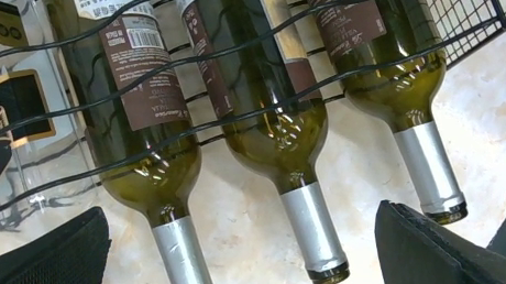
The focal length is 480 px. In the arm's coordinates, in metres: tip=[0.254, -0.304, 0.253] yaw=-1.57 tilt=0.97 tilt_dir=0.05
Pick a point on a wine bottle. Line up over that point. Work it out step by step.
Wine bottle: at (141, 118)
Where the gripper would land: (269, 208)
Offset right in the picture ≈ -0.080 m
Offset up in the picture ≈ 0.058 m
Picture right, in the arm's axes = (cos(yaw), sin(yaw)) = (cos(-1.57), sin(-1.57)) = (0.001, -1.000)
Picture up, in the arm's axes = (-sin(yaw), cos(yaw)) = (1.000, 0.001)
Move = offset right × picture right + offset up × picture up = -0.080 × (0.001, -1.000) + 0.058 × (1.000, 0.001) = (0.058, 0.080) m
Target = tip + move = (0.254, -0.304) + (0.058, 0.080) = (0.312, -0.224) m
Distance to move = √(0.058² + 0.080²) = 0.099 m
Lined up before the move (within 0.02 m)? 0.099 ≥ 0.02, so no
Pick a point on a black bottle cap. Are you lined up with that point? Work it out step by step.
Black bottle cap: at (334, 275)
Where the gripper would land: (269, 208)
Offset right in the picture ≈ 0.046 m
Offset up in the picture ≈ -0.044 m
Picture right, in the arm's axes = (cos(yaw), sin(yaw)) = (cos(-1.57), sin(-1.57)) = (0.001, -1.000)
Picture up, in the arm's axes = (-sin(yaw), cos(yaw)) = (1.000, 0.001)
Move = offset right × picture right + offset up × picture up = 0.046 × (0.001, -1.000) + (-0.044) × (1.000, 0.001) = (-0.044, -0.046) m
Target = tip + move = (0.254, -0.304) + (-0.044, -0.046) = (0.210, -0.350) m
Distance to move = √((-0.044)² + (-0.046)²) = 0.064 m
Lined up (within 0.02 m)? 0.064 ≥ 0.02, so no
